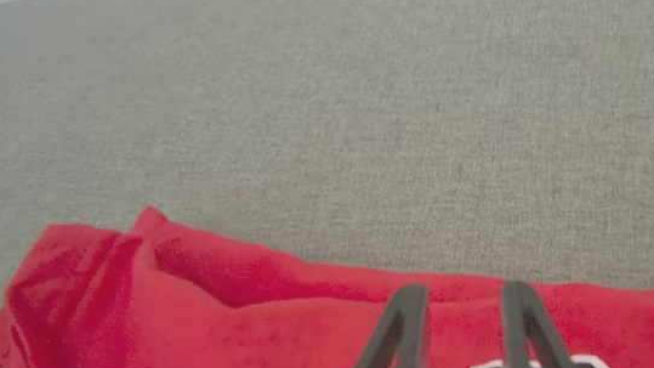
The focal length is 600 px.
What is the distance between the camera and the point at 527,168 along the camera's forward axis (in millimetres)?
204

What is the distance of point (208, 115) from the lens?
0.994 feet

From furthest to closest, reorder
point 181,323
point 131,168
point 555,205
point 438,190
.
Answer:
point 131,168
point 438,190
point 555,205
point 181,323

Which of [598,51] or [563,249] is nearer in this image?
[563,249]

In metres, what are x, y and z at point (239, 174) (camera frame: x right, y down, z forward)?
(-0.034, -0.003, 0.265)

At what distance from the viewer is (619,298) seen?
13.0 centimetres

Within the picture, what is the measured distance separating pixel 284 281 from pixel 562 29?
0.159m

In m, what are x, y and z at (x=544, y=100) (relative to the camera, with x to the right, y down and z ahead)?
(0.082, -0.034, 0.223)

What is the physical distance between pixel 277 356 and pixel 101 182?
0.180m

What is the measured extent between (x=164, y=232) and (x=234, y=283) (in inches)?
1.44

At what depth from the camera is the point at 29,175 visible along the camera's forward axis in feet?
1.081

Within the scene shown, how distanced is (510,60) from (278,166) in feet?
0.344

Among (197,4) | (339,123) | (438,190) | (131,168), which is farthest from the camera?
(197,4)

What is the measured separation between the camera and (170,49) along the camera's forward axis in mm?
368

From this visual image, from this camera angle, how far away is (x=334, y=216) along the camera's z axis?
0.226 metres

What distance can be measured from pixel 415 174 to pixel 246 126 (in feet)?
0.301

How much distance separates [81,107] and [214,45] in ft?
0.244

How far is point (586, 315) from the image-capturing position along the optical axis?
0.129m

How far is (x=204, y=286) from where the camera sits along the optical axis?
19.5cm

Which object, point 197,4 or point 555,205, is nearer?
point 555,205

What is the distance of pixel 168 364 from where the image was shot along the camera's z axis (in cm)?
16.0

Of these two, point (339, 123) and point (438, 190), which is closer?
point (438, 190)

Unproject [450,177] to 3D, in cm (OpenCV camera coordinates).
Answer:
(4.4, -0.3, 21.6)
